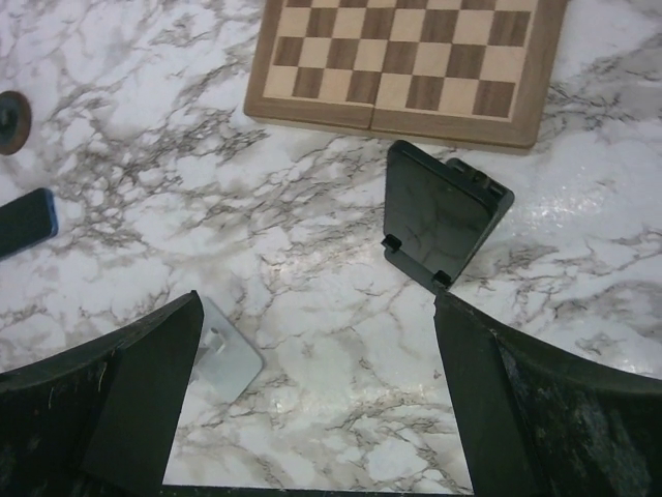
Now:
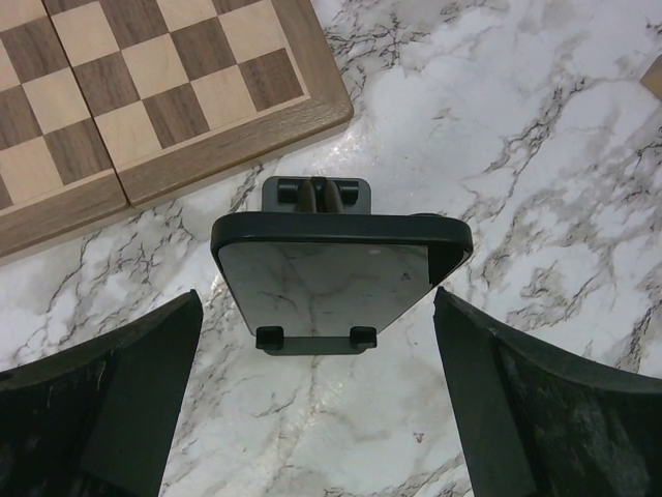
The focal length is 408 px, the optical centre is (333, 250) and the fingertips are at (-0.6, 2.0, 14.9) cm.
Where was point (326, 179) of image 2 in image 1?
[486, 177]
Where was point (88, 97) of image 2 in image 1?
[386, 61]
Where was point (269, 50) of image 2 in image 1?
[504, 80]
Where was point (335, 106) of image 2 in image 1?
[523, 135]
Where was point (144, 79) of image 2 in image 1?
[421, 64]
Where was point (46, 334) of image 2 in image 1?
[287, 173]
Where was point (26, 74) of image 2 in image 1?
[365, 34]
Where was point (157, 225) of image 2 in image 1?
[375, 149]
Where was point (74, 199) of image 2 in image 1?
[345, 110]
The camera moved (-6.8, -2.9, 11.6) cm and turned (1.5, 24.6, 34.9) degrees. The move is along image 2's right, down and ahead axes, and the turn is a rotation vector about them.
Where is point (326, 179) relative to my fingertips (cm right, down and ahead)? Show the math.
In image 1: (486, 177)
Lens distortion: small
Without the rotation = (486, 177) rotated by (-1.5, -24.6, -34.9) degrees = (252, 170)
Shift in x = 252 - 326 = -74 px
Pixels from centre = 252 - 333 = -81 px
Depth = (focal length * move right - pixels from centre * move ahead) / shift = (408 * (-6.8) - (-81) * 11.6) / (-74) = (-2774.4 - (-939.6)) / (-74) = -1834.8 / (-74) = 24.8 cm
Right of the camera = (x - centre x) * depth / focal length = (326 - 333) * 24.8 / 408 = -0.4 cm
Down from the camera = (y - centre y) * depth / focal length = (179 - 250) * 24.8 / 408 = -4.3 cm
From the fingertips = (right, down, depth) - fingertips = (-0.4, -4.3, 24.8) - (-0.6, 2.0, 14.9) = (0.2, -6.3, 9.9) cm
Is that point where the fingertips would close? no
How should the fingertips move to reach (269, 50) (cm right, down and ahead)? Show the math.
In image 1: (504, 80)
Lens distortion: small
Without the rotation = (504, 80) rotated by (-1.5, -24.6, -34.9) degrees = (212, 83)
Shift in x = 212 - 269 = -57 px
Pixels from centre = 212 - 333 = -121 px
Depth = (focal length * move right - pixels from centre * move ahead) / shift = (408 * (-6.8) - (-121) * 11.6) / (-57) = (-2774.4 - (-1403.6)) / (-57) = -1370.8 / (-57) = 24.0 cm
Right of the camera = (x - centre x) * depth / focal length = (269 - 333) * 24.0 / 408 = -3.8 cm
Down from the camera = (y - centre y) * depth / focal length = (50 - 250) * 24.0 / 408 = -11.8 cm
From the fingertips = (right, down, depth) - fingertips = (-3.8, -11.8, 24.0) - (-0.6, 2.0, 14.9) = (-3.2, -13.8, 9.1) cm
Is that point where the fingertips would close? no
